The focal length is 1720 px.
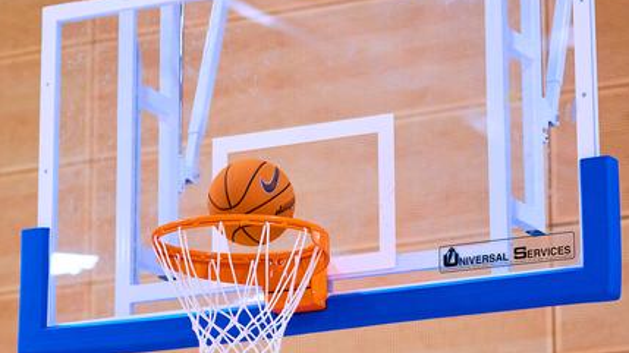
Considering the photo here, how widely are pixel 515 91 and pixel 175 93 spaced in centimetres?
108

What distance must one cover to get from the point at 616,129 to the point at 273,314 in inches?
90.5

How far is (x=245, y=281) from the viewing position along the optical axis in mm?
4769

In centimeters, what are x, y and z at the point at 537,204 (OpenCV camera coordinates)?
(60, 8, 468)

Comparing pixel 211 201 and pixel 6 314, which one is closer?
pixel 211 201

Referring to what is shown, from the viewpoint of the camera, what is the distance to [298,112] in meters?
5.02

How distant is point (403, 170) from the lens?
4.82 meters

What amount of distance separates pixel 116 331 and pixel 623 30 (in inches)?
107

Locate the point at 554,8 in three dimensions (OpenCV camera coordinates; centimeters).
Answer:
(66, -46, 472)

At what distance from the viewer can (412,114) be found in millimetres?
4831

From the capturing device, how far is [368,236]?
4.80 metres

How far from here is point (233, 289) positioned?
15.8 feet

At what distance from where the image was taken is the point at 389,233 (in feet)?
15.7

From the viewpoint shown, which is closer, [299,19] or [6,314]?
[299,19]

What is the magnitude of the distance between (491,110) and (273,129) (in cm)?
63

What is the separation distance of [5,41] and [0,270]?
105 cm

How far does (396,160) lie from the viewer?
486cm

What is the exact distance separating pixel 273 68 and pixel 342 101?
0.76ft

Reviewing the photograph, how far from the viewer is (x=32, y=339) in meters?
4.99

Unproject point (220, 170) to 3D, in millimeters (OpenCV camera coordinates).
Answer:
(-268, -17, 4902)

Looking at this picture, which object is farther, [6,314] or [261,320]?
[6,314]
